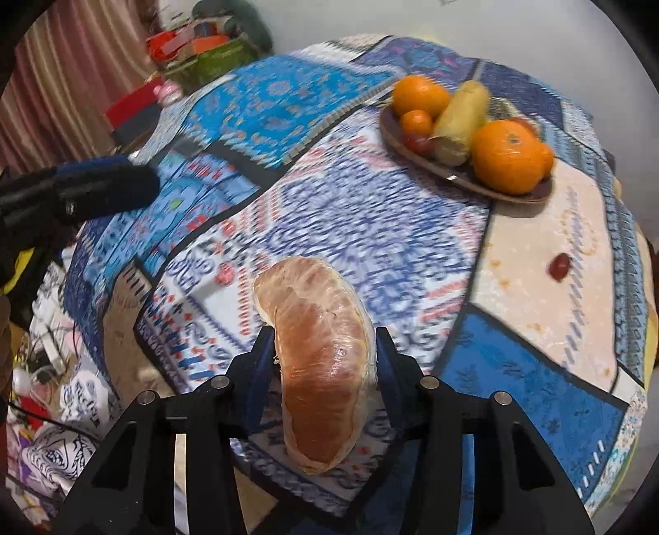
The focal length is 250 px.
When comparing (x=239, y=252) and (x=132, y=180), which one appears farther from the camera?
(x=239, y=252)

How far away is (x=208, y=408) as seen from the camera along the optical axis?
0.204 ft

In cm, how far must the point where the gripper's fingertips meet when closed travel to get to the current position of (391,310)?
4.0

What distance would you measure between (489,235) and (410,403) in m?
0.140

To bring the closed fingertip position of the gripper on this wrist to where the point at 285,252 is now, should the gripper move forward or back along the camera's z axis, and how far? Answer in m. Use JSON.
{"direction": "forward", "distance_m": 0.029}

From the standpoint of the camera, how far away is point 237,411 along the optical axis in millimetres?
65

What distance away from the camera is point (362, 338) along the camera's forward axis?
0.094 m

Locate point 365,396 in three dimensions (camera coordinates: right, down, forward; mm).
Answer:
(16, 46, 86)

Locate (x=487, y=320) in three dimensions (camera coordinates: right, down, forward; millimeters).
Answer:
(96, 28, 123)

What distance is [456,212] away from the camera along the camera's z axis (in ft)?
0.540

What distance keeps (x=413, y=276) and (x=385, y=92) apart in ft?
0.923

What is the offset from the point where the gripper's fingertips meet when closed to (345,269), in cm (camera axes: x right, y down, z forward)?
(1.2, -3.8, 1.9)

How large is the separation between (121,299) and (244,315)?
11.5 cm

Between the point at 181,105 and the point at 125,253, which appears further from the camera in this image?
the point at 181,105

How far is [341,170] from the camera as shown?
195mm

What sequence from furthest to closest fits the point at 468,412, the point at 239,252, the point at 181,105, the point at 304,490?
the point at 181,105
the point at 239,252
the point at 304,490
the point at 468,412

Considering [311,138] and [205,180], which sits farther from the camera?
[311,138]

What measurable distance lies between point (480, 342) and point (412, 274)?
2.25 inches

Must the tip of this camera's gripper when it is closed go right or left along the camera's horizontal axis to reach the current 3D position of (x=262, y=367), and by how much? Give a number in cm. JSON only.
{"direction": "left", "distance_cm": 2.2}

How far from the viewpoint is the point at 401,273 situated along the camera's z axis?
144 mm

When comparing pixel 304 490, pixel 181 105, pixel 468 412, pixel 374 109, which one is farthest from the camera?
pixel 181 105

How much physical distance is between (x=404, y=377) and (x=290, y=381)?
0.041m

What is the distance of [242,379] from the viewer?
78 mm

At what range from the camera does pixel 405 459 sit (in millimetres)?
90

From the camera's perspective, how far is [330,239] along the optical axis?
161 millimetres

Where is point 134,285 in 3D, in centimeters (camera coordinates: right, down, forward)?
(-14.0, 1.0, 15.3)

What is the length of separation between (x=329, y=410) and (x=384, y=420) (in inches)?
1.61
